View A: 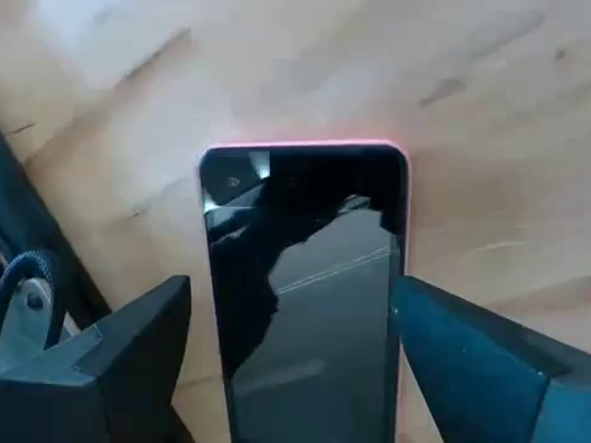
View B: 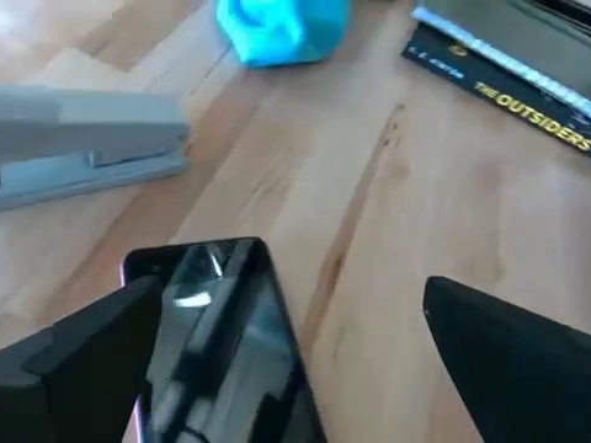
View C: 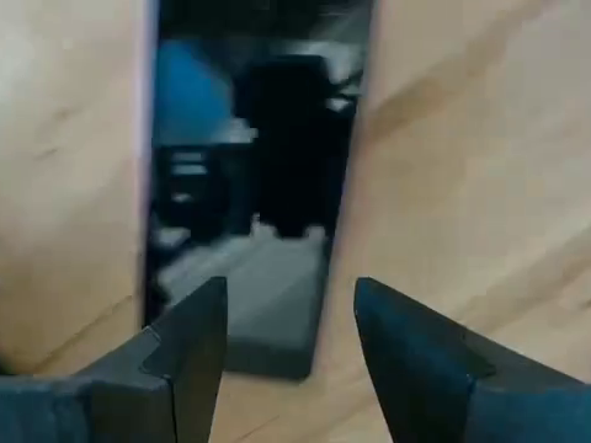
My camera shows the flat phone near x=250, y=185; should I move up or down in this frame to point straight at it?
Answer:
up
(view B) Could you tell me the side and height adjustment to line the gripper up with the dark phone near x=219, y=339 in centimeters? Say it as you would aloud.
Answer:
left: two centimetres, down: five centimetres
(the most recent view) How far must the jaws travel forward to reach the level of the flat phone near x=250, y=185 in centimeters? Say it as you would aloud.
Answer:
five centimetres
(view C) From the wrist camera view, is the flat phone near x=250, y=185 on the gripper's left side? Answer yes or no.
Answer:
yes
